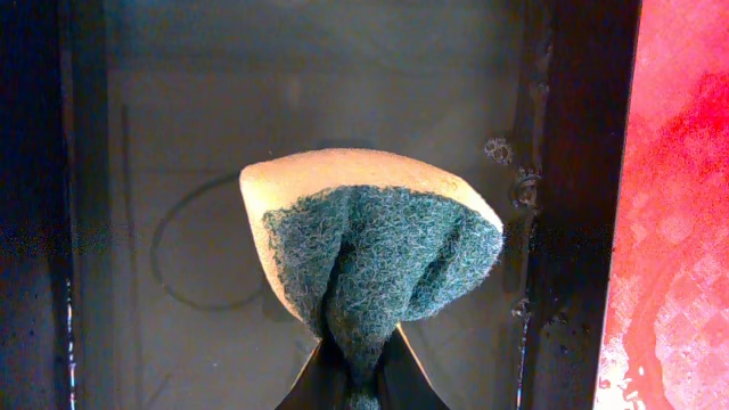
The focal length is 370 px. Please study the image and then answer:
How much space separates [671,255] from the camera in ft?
0.509

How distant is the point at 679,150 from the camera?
0.152 meters

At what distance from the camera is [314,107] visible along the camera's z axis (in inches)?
5.43

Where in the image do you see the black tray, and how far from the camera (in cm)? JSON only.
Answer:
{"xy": [171, 114], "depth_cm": 13.4}

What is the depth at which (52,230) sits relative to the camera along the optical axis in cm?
12.3

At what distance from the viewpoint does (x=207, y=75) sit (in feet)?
0.438

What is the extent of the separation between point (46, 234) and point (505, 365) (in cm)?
17.5

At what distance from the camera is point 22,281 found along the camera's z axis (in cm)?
11.4

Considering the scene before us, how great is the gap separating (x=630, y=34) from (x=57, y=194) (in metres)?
0.188

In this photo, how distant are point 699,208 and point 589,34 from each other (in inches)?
3.74

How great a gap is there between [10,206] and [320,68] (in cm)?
10.6

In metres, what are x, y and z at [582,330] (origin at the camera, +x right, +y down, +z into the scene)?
(0.071, 0.041, 0.121)

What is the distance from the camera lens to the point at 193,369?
0.470 ft

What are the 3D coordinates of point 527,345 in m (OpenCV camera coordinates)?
(0.065, 0.056, 0.148)

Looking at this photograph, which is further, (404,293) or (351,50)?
(351,50)

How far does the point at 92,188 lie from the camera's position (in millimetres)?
133

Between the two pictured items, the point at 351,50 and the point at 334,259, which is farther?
the point at 351,50
